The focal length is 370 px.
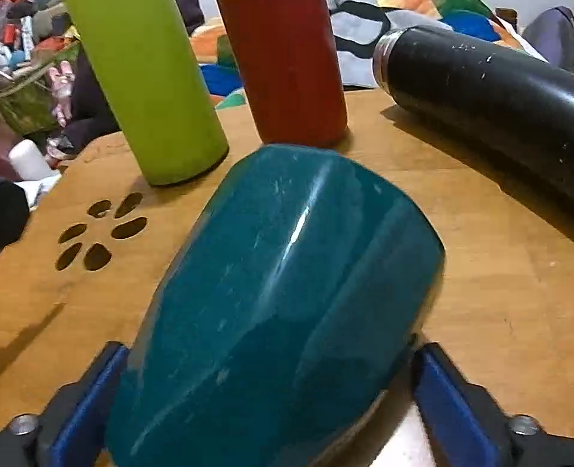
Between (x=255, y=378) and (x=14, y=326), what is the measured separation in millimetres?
198

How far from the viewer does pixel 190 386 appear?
64mm

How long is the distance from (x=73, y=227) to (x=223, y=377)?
0.229 meters

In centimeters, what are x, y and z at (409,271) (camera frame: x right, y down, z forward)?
(2.9, 0.9, 8.4)

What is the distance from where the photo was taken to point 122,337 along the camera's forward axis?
15.5 cm

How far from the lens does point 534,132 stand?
0.142m

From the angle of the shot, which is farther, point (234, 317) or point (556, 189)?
point (556, 189)

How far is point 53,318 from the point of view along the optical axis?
0.175m

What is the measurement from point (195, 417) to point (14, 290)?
22.0 centimetres

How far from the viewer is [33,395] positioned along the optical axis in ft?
0.453

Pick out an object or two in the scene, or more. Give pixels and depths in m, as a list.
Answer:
- teal cup (279, 331): 0.067 m
- wooden table (549, 343): 0.110 m

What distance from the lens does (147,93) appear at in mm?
198

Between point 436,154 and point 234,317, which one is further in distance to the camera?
point 436,154

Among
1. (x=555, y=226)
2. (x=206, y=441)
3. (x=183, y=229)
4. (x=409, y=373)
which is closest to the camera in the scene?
(x=206, y=441)

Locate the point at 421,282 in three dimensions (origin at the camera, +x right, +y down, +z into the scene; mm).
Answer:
(34, 12, 87)

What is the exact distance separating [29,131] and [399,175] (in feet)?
6.669

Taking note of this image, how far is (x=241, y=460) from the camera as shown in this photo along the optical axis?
0.205 ft

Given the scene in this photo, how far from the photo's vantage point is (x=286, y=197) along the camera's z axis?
3.04 inches
